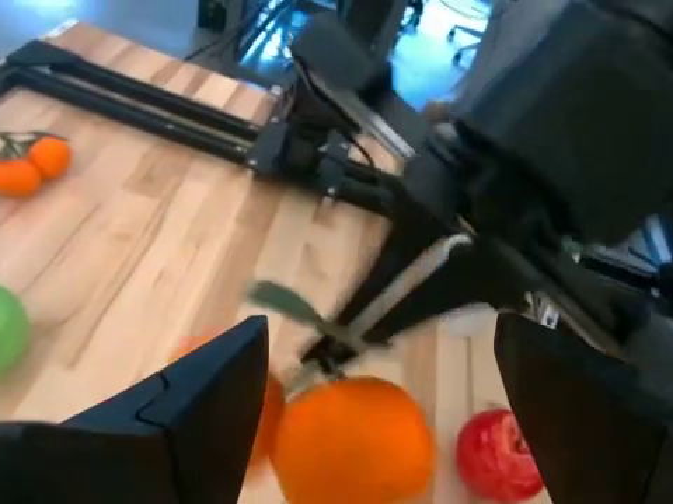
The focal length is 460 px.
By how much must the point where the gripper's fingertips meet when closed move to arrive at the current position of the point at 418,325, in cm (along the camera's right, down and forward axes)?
(1.8, 0.6, 5.0)

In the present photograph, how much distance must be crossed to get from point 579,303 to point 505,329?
61mm

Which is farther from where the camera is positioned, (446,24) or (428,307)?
(446,24)

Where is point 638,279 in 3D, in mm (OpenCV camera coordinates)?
(474, 43, 701)

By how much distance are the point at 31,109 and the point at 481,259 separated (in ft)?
2.009

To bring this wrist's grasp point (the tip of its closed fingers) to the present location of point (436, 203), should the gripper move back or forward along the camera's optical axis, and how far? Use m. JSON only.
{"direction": "forward", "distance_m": 0.037}

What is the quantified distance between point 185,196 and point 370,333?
43.7cm

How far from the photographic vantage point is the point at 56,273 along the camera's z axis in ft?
1.409

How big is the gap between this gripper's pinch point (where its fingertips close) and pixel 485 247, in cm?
5.5

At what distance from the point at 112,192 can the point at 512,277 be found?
0.486 meters

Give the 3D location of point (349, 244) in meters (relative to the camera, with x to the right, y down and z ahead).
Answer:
(0.017, -0.009, 0.576)

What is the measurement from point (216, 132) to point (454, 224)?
539mm

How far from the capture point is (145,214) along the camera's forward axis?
50.6 centimetres

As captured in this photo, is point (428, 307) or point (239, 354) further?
point (428, 307)

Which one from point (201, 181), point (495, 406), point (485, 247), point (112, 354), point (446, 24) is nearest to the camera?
point (485, 247)

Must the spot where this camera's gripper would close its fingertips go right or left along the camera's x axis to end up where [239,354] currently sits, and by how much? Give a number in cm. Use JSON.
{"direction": "left", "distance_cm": 2.9}

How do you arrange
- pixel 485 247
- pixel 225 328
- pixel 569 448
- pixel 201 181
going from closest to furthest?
pixel 569 448, pixel 485 247, pixel 225 328, pixel 201 181

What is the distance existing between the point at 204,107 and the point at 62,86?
0.573 ft

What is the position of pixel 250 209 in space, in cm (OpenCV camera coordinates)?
(-10.6, -5.2, 56.2)

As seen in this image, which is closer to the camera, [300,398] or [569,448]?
[569,448]

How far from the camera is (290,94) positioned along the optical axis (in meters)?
0.544

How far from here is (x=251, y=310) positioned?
47.1 cm

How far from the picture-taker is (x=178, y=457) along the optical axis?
0.061 meters

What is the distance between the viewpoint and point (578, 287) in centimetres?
14.6

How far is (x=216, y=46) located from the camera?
88.79 inches

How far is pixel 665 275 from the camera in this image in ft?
2.264

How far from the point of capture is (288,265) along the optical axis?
1.715 ft
